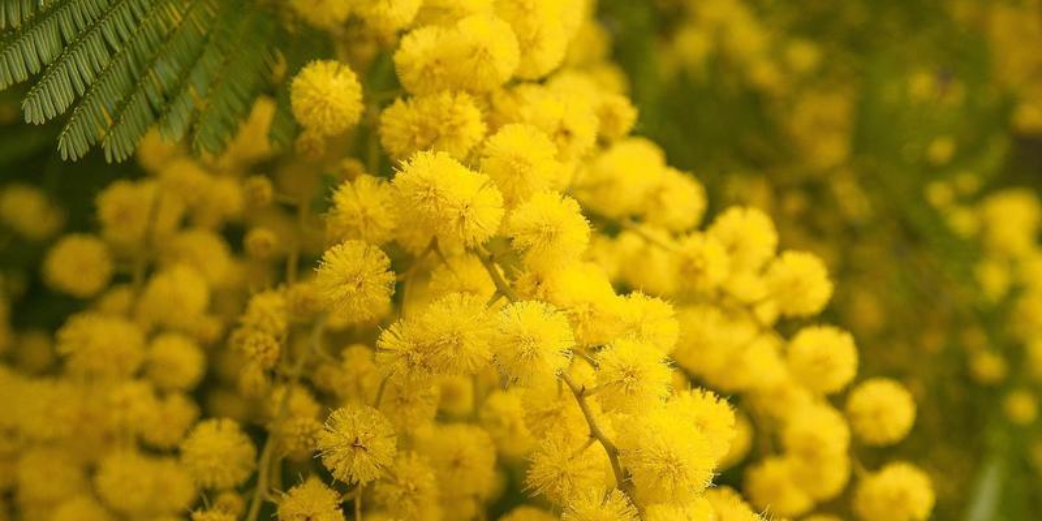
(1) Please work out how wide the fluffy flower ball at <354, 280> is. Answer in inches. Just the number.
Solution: 0.4
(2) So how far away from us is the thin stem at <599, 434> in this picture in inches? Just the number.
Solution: 8.5
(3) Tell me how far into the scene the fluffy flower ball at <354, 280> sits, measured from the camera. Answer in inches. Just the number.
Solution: 8.7
